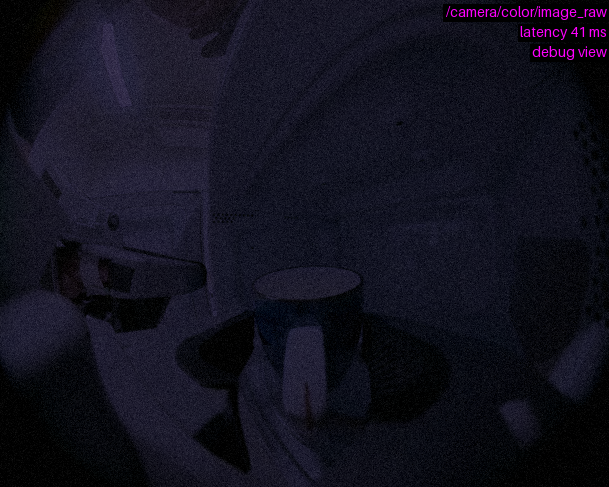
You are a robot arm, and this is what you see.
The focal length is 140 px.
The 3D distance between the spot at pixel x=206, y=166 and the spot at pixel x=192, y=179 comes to 39 centimetres.
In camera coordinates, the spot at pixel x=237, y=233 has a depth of 21 centimetres.
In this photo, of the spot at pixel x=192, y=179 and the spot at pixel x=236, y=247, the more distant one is the spot at pixel x=192, y=179.
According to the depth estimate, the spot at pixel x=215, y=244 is 19 centimetres from the camera.
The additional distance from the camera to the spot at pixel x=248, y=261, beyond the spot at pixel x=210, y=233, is 4 centimetres.
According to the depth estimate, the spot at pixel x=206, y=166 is 248 centimetres from the camera.
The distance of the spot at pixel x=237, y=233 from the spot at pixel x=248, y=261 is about 5 centimetres.
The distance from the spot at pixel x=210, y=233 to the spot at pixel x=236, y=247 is 4 centimetres.
